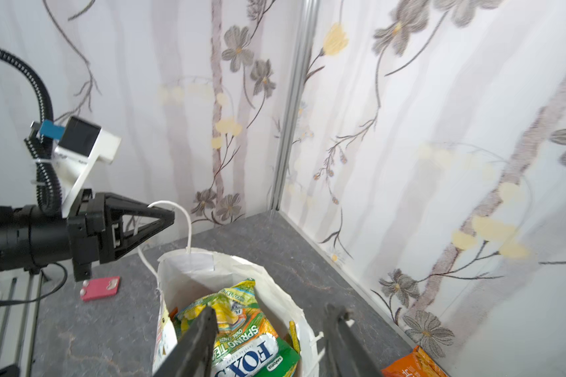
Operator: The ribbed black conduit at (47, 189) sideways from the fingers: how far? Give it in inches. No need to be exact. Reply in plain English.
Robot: Estimate: 8 inches to the left.
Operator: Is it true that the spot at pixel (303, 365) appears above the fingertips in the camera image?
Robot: No.
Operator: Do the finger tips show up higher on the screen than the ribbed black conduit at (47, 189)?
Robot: No.
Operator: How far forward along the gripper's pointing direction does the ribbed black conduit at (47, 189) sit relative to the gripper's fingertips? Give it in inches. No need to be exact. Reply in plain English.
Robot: About 5 inches, forward only.
